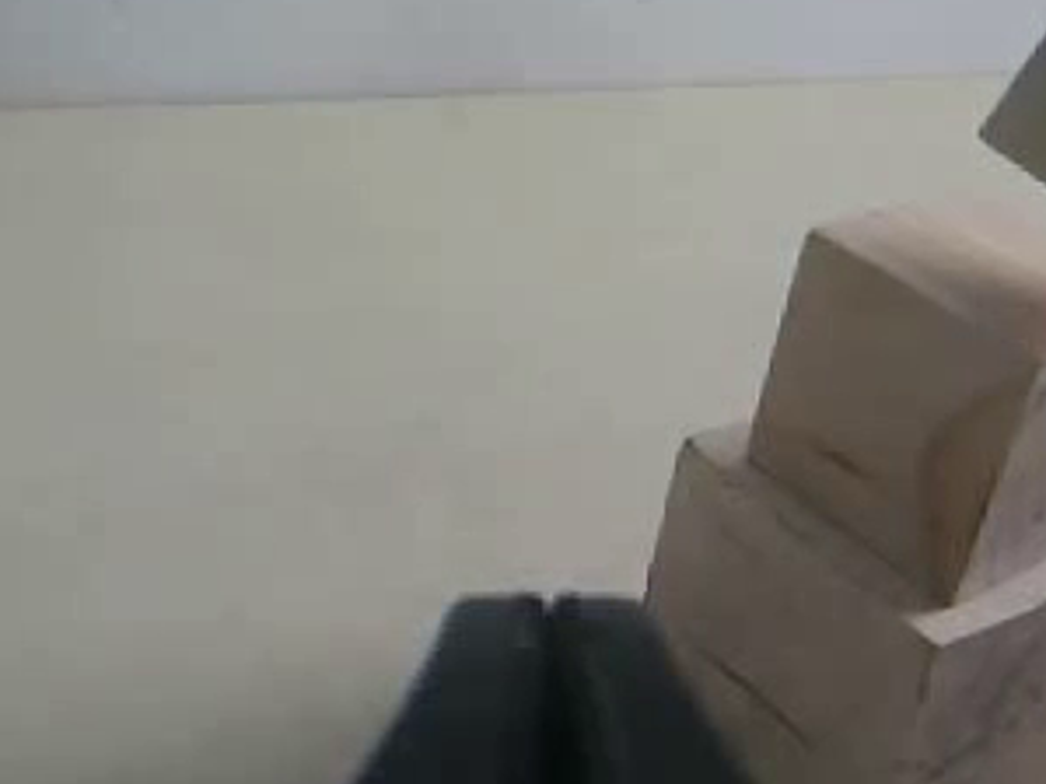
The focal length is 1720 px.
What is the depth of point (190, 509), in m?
0.481
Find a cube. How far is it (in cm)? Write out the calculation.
Position in the image: (967, 372)
Endpoints: (889, 561), (1020, 217)
Apparent span = √((1020 − 889)² + (561 − 217)²) = 368 px
True span ≈ 8.2 cm
Depth = focal length × true span ÷ apparent span = 1720 × 8.2 ÷ 368 = 38.3 cm
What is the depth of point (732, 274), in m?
0.673
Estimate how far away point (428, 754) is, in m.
0.092
